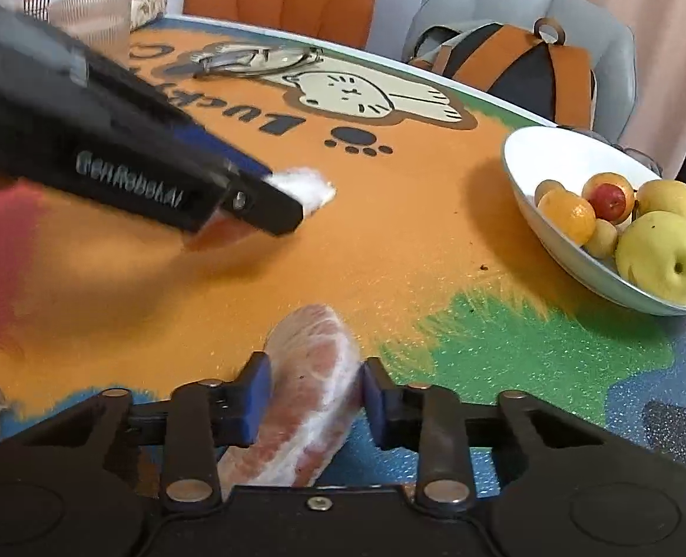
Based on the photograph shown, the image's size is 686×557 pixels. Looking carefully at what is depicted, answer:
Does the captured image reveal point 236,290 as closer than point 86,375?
No

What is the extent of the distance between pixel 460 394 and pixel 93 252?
200 millimetres

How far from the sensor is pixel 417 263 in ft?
0.795

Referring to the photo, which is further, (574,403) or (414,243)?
(414,243)

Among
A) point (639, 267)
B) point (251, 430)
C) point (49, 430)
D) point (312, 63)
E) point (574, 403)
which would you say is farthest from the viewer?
point (312, 63)

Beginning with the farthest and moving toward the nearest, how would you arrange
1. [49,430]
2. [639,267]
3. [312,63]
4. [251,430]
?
[312,63], [639,267], [251,430], [49,430]

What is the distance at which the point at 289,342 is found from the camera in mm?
142

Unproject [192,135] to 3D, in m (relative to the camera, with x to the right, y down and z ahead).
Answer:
(-0.061, -0.059, 0.166)

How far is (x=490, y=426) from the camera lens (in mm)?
84

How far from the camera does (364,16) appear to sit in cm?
89.8

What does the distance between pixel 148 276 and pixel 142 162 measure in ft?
0.393

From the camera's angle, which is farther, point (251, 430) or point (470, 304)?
point (470, 304)

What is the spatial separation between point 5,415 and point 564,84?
79.6 cm

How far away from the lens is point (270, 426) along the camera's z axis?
11.3 centimetres

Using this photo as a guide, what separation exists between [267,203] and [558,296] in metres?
0.179

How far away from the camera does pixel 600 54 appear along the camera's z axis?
632 mm

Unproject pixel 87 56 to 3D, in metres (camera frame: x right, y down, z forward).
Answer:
(-0.103, -0.090, 0.139)

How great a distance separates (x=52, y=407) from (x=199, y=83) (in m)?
0.342

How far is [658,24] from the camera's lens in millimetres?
956

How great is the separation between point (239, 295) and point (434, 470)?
0.522 ft

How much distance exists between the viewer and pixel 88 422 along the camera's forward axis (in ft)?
0.242

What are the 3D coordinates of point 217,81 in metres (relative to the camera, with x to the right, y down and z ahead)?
(-0.122, -0.194, 0.389)

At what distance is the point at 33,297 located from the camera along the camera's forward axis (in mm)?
183
